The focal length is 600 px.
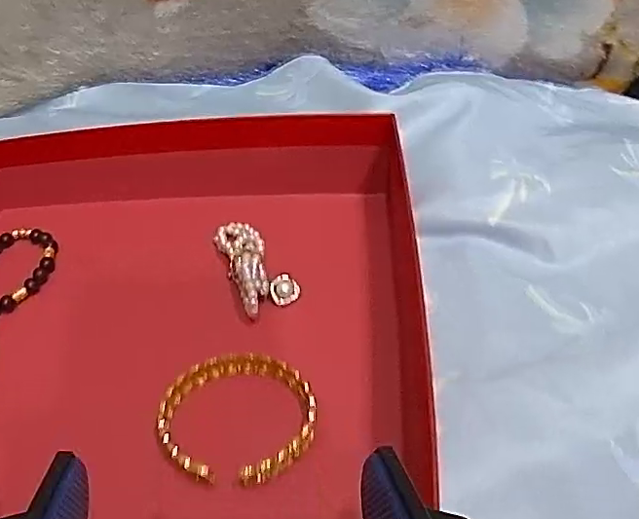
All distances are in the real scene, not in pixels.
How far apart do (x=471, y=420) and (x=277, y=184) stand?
6.55 inches

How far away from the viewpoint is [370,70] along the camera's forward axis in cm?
41.6

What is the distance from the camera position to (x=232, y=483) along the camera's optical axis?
7.86 inches

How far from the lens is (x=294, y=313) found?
26.3 centimetres

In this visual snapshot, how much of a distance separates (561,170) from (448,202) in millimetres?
71

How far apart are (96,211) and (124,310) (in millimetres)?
86

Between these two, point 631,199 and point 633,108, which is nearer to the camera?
point 631,199

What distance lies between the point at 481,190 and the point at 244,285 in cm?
13.5

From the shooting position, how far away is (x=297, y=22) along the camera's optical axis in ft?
1.30

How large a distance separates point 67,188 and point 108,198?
1.02 inches

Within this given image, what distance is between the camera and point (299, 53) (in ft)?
1.36

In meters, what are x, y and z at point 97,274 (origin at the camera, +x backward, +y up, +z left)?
(-0.287, -0.006, 0.110)

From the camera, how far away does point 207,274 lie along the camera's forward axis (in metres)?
0.28

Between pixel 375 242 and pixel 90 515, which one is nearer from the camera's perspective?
pixel 90 515

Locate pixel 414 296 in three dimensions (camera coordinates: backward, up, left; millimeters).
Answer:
(-209, -13, -33)

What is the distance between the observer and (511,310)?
265 mm

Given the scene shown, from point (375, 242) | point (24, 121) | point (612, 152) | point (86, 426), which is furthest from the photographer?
point (24, 121)

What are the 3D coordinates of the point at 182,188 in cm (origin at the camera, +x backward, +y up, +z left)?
(-32.7, 4.0, 7.5)

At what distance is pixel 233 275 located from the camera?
0.28 metres

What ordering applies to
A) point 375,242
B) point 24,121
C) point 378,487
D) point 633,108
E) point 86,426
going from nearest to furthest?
1. point 378,487
2. point 86,426
3. point 375,242
4. point 633,108
5. point 24,121

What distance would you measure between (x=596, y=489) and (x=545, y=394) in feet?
0.15

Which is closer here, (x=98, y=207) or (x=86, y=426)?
(x=86, y=426)

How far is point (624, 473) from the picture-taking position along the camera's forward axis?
0.20 metres
